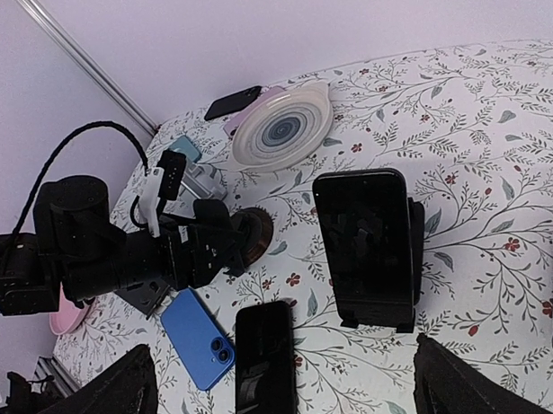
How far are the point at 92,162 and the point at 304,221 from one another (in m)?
0.655

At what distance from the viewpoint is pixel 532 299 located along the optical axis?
201mm

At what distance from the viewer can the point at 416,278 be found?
24.0cm

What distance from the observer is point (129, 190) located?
71.3 cm

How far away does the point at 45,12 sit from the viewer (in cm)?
53.8

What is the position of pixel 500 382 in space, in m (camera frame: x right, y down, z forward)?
(0.189, 0.149, 0.181)

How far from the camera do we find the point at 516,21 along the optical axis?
13.19 inches

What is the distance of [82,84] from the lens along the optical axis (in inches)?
27.11

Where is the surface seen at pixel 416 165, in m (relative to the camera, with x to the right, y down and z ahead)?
(0.172, -0.051, 0.346)

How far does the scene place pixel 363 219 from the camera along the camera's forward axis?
220mm

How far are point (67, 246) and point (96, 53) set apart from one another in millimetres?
701

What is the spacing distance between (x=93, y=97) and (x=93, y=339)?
63.5 cm

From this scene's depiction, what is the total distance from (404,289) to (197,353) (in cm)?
26.2

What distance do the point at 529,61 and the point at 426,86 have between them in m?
0.189

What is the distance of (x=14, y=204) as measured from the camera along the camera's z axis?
0.543 m

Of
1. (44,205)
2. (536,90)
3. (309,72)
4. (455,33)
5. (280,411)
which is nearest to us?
(44,205)

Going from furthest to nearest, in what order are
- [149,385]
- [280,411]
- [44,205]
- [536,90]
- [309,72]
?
1. [309,72]
2. [536,90]
3. [280,411]
4. [44,205]
5. [149,385]

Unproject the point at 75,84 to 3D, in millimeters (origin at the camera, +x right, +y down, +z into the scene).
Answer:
(-553, -334, 669)

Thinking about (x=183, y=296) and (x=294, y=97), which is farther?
(x=294, y=97)

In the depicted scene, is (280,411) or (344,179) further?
(280,411)

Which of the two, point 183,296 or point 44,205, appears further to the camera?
point 183,296

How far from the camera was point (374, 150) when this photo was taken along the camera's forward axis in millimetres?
393

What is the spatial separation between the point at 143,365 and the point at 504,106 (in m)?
0.462
